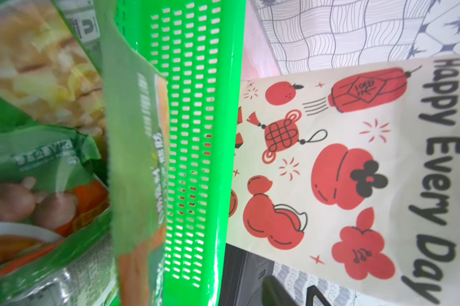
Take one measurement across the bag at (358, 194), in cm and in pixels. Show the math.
Physical size ≈ 19.5 cm
Edge pixels: (350, 288), (370, 64)
Size in pixels = √((370 - 350)² + (288 - 64)²) = 225 px
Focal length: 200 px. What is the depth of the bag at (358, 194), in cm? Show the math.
Depth = focal length × physical size / size in pixels = 200 × 19.5 / 225 = 17.3 cm
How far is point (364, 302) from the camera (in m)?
0.557
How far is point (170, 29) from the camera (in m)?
0.179
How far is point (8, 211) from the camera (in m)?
0.081
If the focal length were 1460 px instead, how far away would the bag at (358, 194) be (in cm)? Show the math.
Depth = focal length × physical size / size in pixels = 1460 × 19.5 / 225 = 126.5 cm
